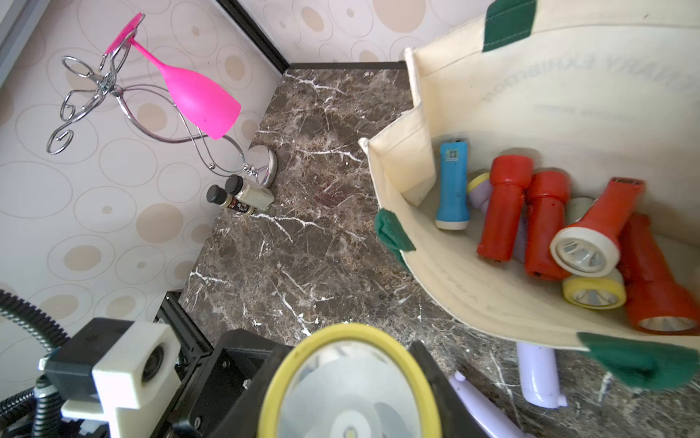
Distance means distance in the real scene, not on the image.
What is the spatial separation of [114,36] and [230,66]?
0.238 metres

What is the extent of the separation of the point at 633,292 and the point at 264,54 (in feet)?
2.902

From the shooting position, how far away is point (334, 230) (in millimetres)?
496

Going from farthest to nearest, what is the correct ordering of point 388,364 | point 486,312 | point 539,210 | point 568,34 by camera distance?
point 539,210
point 568,34
point 486,312
point 388,364

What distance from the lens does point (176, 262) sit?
0.708m

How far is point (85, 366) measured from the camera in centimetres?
11.7

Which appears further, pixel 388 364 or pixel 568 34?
pixel 568 34

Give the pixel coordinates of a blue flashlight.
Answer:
(453,186)

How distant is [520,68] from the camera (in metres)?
0.247

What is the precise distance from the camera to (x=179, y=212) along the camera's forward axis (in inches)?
26.69

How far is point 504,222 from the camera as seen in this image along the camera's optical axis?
0.967 feet

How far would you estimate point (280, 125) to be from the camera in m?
0.673

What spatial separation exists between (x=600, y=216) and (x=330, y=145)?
0.460 metres

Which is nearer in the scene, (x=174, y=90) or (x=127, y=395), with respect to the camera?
(x=127, y=395)

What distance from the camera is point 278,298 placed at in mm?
517

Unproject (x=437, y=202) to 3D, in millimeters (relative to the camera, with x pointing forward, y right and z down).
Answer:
(382, 138, -22)

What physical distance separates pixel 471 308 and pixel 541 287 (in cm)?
15.3

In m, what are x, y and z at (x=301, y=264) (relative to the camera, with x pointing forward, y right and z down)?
(0.511, -0.098, 0.091)
